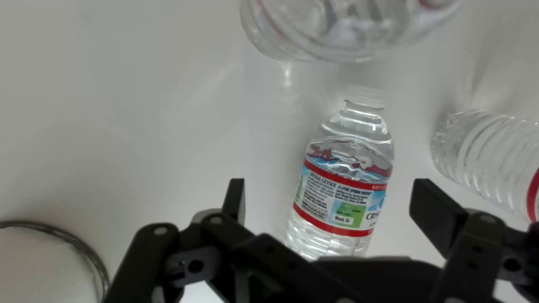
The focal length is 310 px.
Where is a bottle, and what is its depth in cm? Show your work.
Position in the image: (485, 142)
Edges: (481, 196), (497, 114)
Size in the image = √((497 - 481)² + (196 - 114)²) = 84 px
Real size ≈ 5.7 cm
Depth = focal length · real size / size in the image = 310 · 5.7 / 84 = 21.0 cm
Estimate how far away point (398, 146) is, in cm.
26.5
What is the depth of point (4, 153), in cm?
23.3
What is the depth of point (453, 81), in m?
0.252
